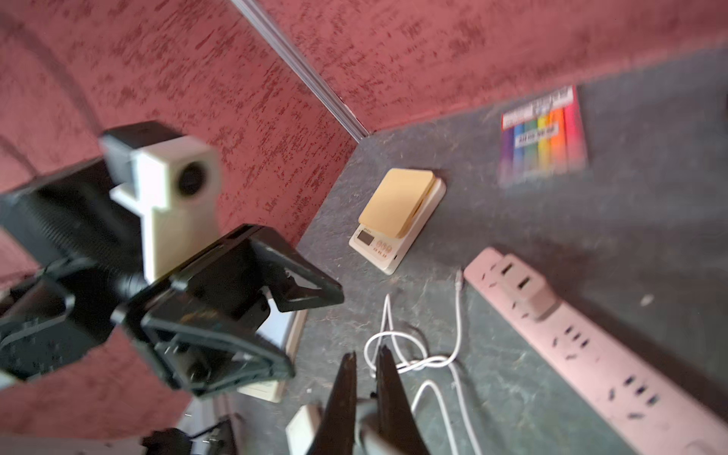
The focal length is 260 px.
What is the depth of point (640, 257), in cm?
22.5
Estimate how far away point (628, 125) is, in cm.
28.8
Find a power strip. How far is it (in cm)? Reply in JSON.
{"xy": [653, 414], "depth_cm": 16.2}
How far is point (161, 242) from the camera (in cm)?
15.3
